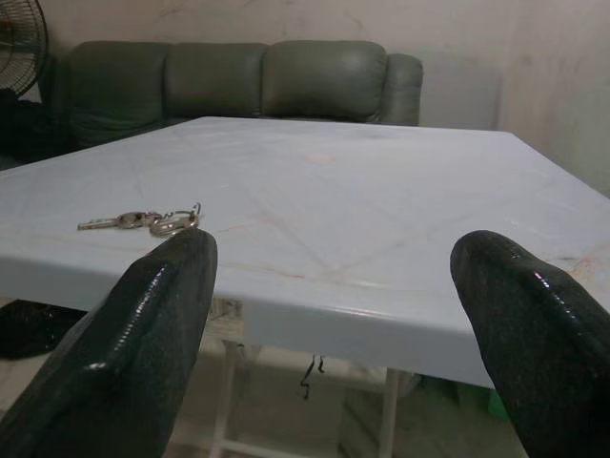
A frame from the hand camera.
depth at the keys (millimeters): 345
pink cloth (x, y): Not visible.
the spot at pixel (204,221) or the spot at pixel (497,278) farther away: spot at pixel (204,221)
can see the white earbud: No.
